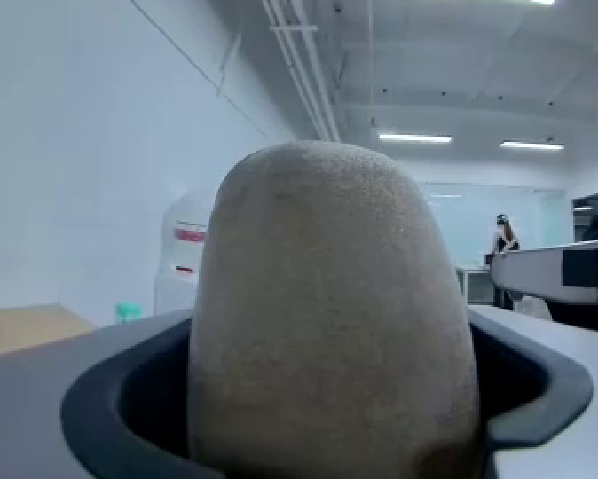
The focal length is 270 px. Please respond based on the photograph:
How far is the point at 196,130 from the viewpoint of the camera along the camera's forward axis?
1.98 m

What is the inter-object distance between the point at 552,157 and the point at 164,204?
27.833 ft

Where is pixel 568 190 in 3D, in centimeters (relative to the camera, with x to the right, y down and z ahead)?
(709.0, -90.6, 503.8)

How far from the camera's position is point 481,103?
189.92 inches

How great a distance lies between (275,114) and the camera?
141.08 inches

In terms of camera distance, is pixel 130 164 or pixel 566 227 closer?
pixel 130 164

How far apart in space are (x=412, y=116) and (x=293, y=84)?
332.4cm

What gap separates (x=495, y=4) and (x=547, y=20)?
0.96 meters

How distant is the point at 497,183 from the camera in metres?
5.56

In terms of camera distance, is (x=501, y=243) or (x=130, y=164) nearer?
(x=130, y=164)

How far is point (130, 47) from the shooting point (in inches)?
46.75

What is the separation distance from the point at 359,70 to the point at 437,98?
2087 millimetres

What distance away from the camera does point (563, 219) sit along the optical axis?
16.732ft

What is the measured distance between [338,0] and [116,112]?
3.52m

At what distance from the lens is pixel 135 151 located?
1453 millimetres

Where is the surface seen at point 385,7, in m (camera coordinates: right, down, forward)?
(1.174, -3.298, 2.841)

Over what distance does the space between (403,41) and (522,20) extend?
78.62 inches

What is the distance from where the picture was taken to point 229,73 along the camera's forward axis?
225.9cm

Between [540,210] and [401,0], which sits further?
[540,210]

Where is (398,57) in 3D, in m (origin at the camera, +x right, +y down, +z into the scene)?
(1.783, -3.318, 4.010)

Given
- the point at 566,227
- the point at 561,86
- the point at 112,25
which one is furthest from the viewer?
the point at 566,227

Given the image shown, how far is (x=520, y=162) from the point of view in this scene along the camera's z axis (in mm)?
5372

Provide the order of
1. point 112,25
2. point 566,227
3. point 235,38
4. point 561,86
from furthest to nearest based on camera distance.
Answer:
1. point 566,227
2. point 561,86
3. point 235,38
4. point 112,25
